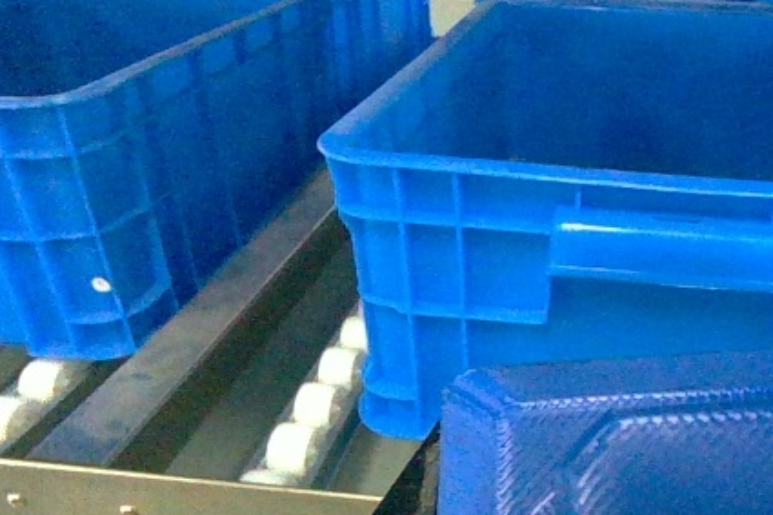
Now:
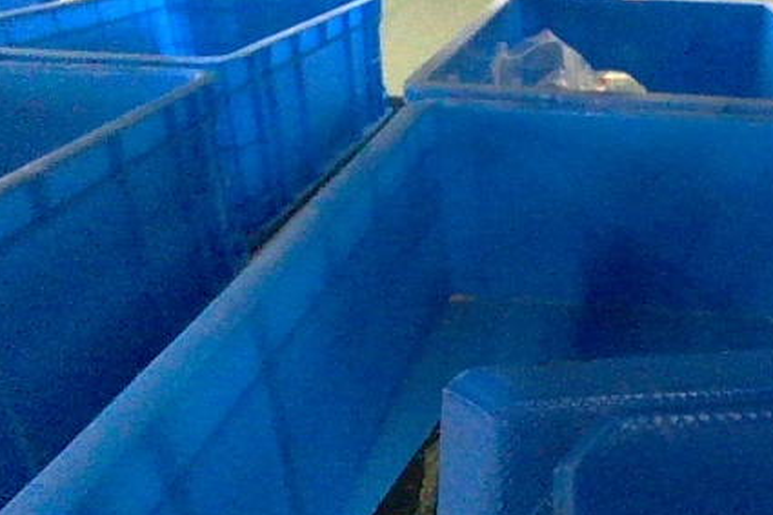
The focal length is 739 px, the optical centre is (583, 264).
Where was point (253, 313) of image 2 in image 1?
[422, 81]
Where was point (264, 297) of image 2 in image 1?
[426, 75]
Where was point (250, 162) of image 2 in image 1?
[343, 64]
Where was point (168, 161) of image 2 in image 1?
[301, 43]
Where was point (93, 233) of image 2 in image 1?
[262, 82]
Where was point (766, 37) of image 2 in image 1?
out of view
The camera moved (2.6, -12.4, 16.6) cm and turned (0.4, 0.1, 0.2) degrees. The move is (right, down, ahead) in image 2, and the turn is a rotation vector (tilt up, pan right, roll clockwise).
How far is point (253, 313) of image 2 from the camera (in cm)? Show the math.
In image 1: (422, 81)
Lens distortion: small
Corrected for the turn = (422, 81) rotated by (-0.4, -0.1, -0.2) degrees = (420, 87)
Parallax in y = 87 - 313 = -226 px
Pixels from centre = 87 - 264 = -177 px
Depth = (focal length * move down - pixels from centre * move ahead) / parallax = (739 * (-12.4) - (-177) * 16.6) / (-226) = (-9163.6 - (-2938.2)) / (-226) = -6225.4 / (-226) = 27.5 cm
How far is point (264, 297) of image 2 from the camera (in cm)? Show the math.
In image 1: (426, 75)
Lens distortion: small
Corrected for the turn = (426, 75) rotated by (-0.4, -0.1, -0.2) degrees = (424, 81)
Parallax in y = 81 - 297 = -216 px
Pixels from centre = 81 - 264 = -183 px
Depth = (focal length * move down - pixels from centre * move ahead) / parallax = (739 * (-12.4) - (-183) * 16.6) / (-216) = (-9163.6 - (-3037.8)) / (-216) = -6125.8 / (-216) = 28.4 cm
